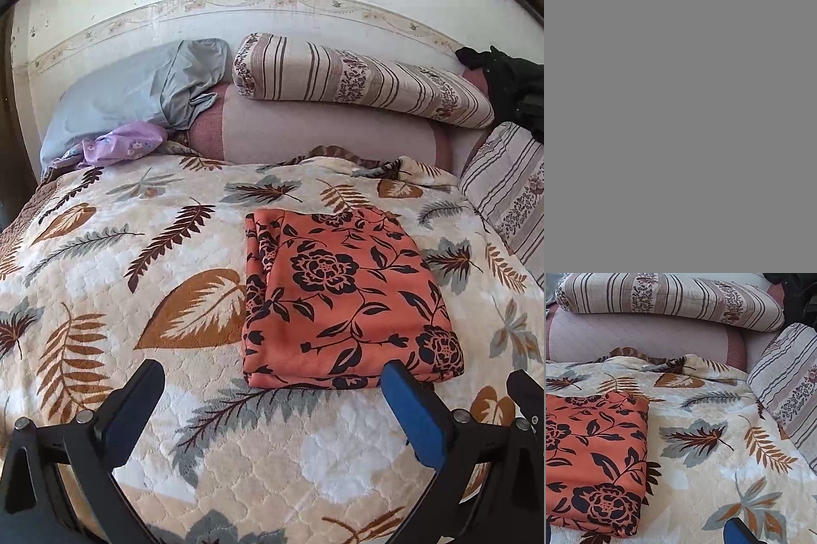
Query: how far is the cloth at (571,461) from point (745,487) in real life
In cm, please.
Result: 27.8 cm.
Query: how far is point (703,337) from point (687,527) in real life
In cm, please.
Result: 63.3 cm.
Query: how far is point (728,381) from point (721,339) in real life
In cm, please.
Result: 16.4 cm.
Query: how far is point (797,371) from point (697,358) in real life
In cm, please.
Result: 31.7 cm.
